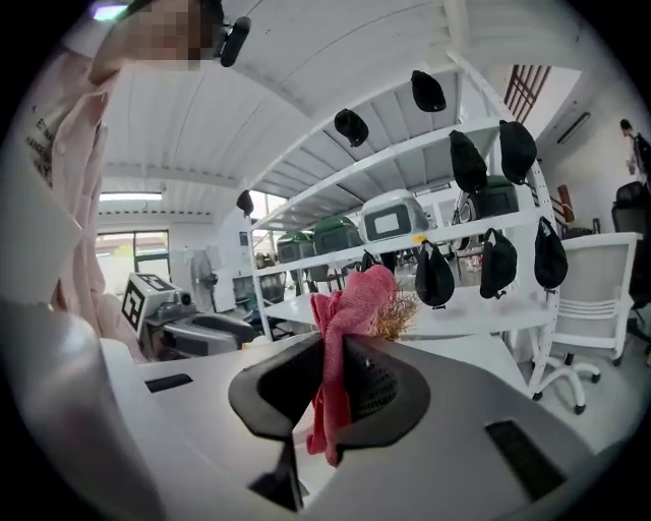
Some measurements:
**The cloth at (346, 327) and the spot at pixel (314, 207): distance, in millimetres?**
distance from the cloth at (346, 327) to the spot at pixel (314, 207) is roughly 1198 millimeters

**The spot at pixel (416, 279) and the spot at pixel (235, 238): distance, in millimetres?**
distance from the spot at pixel (416, 279) to the spot at pixel (235, 238) is roughly 4877 millimeters

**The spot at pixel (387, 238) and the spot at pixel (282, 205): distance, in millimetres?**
distance from the spot at pixel (387, 238) to the spot at pixel (282, 205) is roughly 760 millimeters

